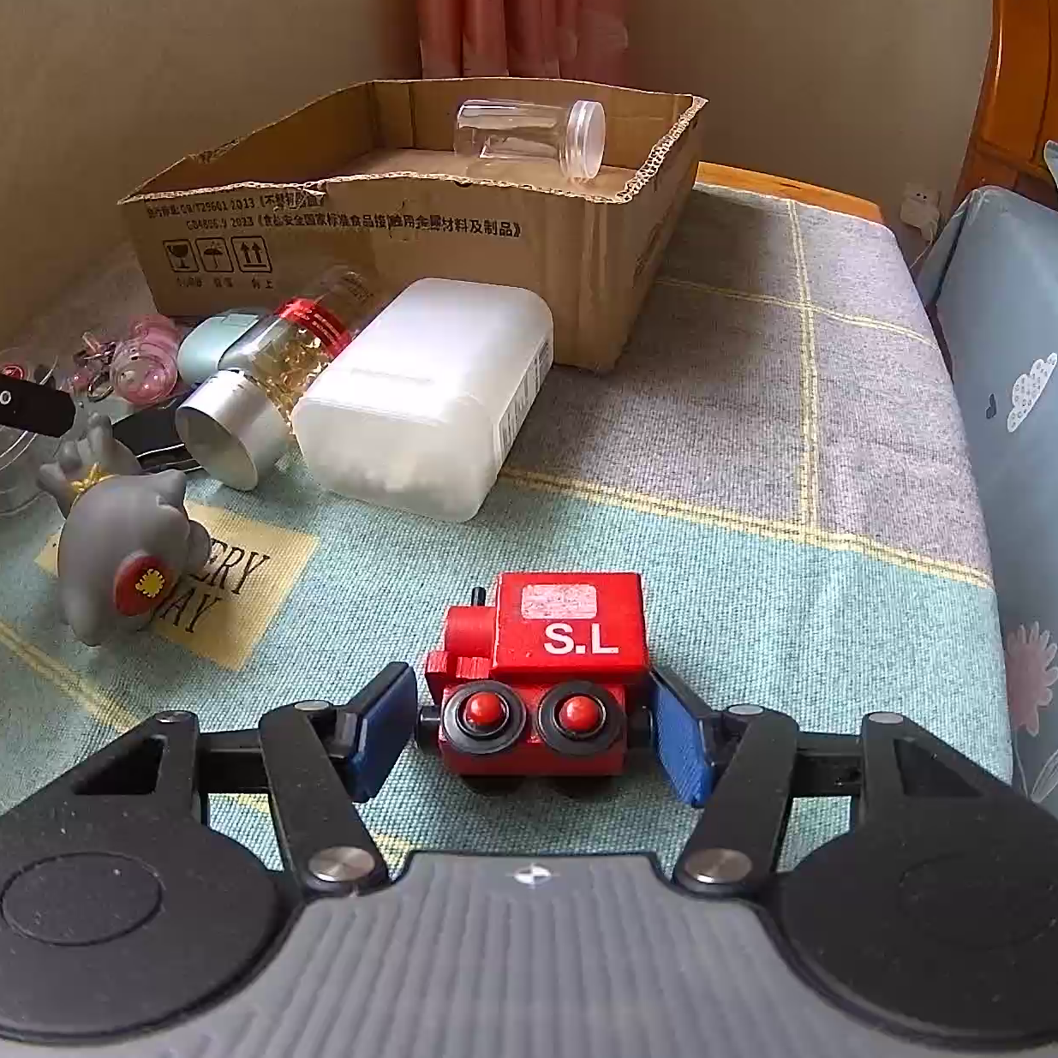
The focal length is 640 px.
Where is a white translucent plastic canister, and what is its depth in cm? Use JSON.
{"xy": [413, 421], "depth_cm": 18.0}
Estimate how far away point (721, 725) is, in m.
0.10
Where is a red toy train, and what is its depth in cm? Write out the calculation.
Pixel: (536, 680)
Endpoints: (426, 676), (647, 674)
Size in pixels = sqrt((647 - 426)^2 + (676 - 674)^2) = 221 px
Physical size: about 4.7 cm
Distance = focal length * physical size / size in pixels = 640 * 4.7 / 221 = 13.6 cm
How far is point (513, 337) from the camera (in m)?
0.21
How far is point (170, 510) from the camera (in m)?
0.16
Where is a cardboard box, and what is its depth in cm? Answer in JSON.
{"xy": [361, 178], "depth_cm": 20.5}
